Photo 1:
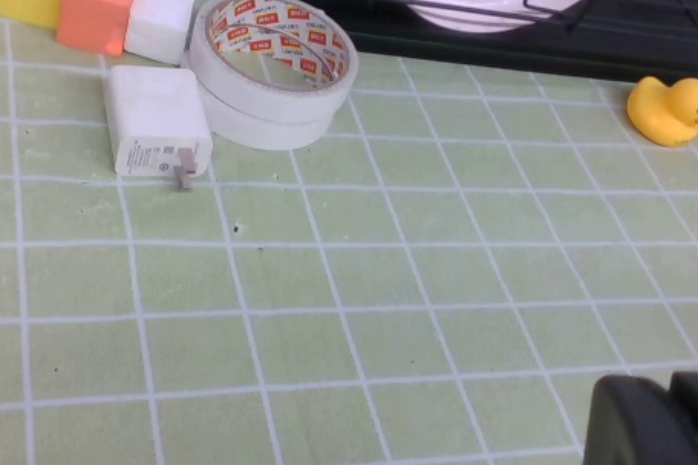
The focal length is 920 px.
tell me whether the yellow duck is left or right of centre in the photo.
Right.
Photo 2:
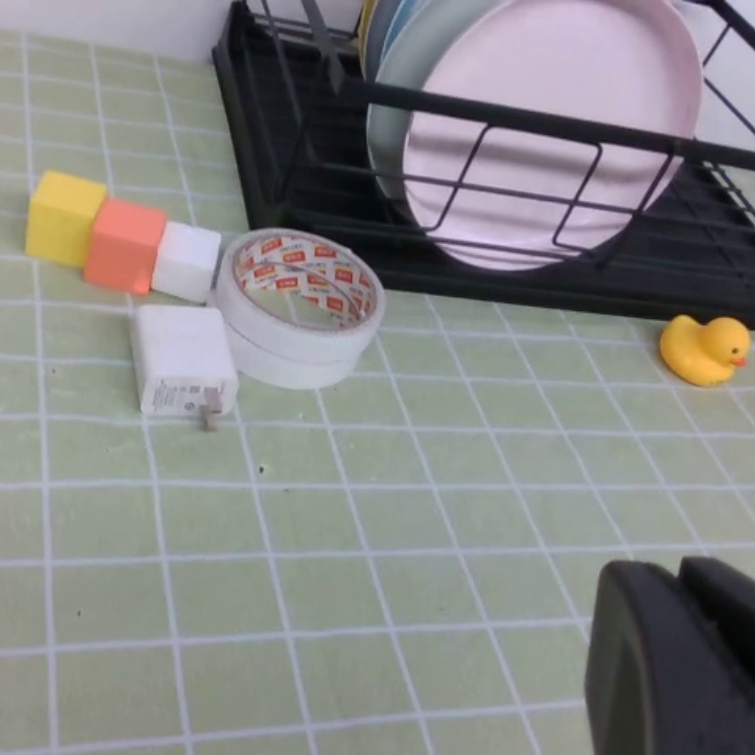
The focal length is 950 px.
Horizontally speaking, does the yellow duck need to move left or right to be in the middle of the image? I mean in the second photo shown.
Left.
